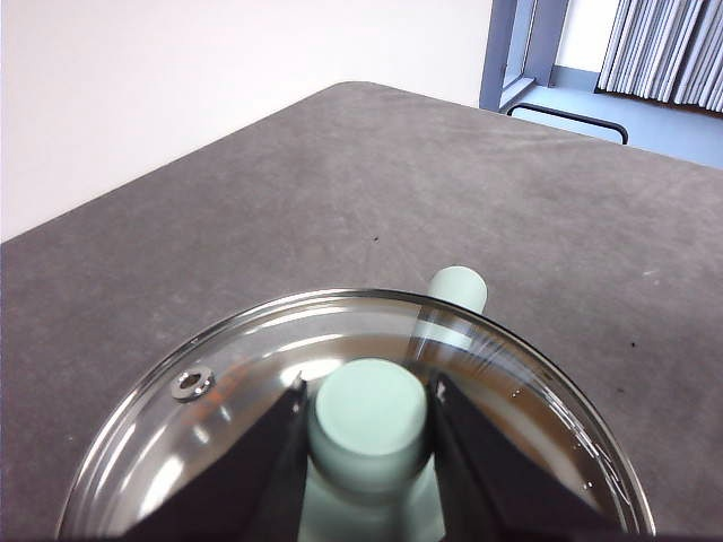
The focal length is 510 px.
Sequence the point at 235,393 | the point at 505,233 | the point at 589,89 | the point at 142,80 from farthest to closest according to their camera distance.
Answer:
the point at 589,89
the point at 142,80
the point at 505,233
the point at 235,393

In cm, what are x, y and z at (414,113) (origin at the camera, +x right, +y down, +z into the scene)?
(6.4, -22.9, 74.3)

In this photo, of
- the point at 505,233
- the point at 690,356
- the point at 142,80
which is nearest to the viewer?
the point at 690,356

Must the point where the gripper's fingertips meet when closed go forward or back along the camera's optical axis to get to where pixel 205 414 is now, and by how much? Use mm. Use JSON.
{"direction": "forward", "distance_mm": 41}

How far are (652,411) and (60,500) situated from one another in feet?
1.251

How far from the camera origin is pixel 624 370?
384mm

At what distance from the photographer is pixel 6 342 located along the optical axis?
39.3 centimetres

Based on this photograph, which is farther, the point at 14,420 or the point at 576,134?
the point at 576,134

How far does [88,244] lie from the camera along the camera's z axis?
19.24 inches

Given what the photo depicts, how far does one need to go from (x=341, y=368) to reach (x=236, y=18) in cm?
62.1

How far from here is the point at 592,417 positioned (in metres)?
0.159

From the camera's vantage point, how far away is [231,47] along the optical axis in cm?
63.2

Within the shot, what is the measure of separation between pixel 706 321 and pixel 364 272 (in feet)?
0.946

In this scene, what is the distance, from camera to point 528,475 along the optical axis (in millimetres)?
79

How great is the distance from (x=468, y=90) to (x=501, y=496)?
1315 mm

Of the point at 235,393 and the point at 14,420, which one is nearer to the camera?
the point at 235,393

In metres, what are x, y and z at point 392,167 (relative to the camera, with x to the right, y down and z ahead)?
(0.027, -0.126, 0.618)

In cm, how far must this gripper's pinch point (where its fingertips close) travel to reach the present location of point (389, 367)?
0.7

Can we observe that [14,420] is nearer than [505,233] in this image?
Yes

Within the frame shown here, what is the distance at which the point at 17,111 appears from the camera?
46.2 centimetres

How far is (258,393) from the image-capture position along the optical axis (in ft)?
0.557

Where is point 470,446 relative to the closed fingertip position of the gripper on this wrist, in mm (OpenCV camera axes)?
(16, 0, -36)

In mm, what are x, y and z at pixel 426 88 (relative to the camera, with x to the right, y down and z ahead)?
(119, -387, 1085)

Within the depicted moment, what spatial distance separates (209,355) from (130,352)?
247mm

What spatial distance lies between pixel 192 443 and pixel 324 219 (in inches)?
15.16

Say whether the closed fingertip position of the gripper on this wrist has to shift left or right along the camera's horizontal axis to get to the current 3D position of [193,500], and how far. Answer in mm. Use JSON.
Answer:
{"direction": "left", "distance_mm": 27}

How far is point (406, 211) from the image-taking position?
1.784ft
